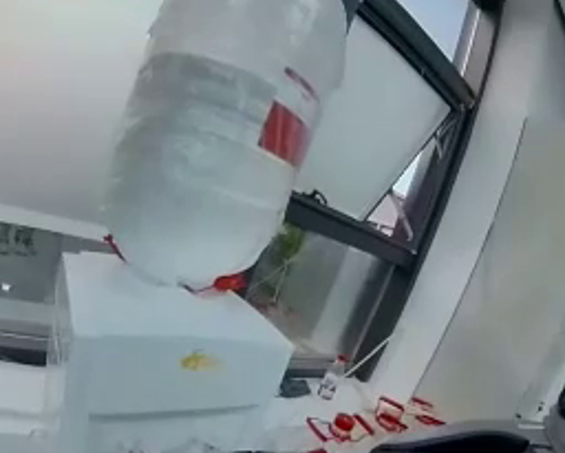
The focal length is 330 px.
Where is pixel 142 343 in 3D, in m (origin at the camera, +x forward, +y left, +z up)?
(0.305, 0.143, -0.116)

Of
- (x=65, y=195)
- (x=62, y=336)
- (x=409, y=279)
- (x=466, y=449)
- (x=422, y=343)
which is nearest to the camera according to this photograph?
(x=466, y=449)

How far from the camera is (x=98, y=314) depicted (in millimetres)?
312

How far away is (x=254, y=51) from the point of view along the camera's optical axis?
1.159 feet

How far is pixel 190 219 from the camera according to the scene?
14.49 inches

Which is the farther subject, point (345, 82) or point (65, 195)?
point (345, 82)

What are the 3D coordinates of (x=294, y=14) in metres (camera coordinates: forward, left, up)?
(0.373, -0.016, 0.252)

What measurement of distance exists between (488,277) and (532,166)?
0.52 meters

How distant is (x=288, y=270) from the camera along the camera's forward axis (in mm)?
1358

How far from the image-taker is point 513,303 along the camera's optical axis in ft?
3.87

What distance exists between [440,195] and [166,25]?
59.25 inches

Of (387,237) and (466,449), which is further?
(387,237)

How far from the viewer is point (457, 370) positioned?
1247 millimetres

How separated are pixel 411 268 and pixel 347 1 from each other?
1.17 metres

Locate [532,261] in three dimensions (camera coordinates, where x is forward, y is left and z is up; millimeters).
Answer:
(1174, -1014, -108)

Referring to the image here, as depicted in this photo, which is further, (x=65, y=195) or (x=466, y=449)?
(x=65, y=195)

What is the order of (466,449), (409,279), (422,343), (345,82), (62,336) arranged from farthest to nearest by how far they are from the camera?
(409,279) → (422,343) → (345,82) → (62,336) → (466,449)

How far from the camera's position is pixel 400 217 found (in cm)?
167.5

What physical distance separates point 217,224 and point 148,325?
0.14m

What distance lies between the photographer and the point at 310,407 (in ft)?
3.72

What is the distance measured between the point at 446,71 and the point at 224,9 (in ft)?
4.67

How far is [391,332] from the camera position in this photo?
60.93 inches

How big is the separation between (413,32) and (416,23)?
0.04 metres
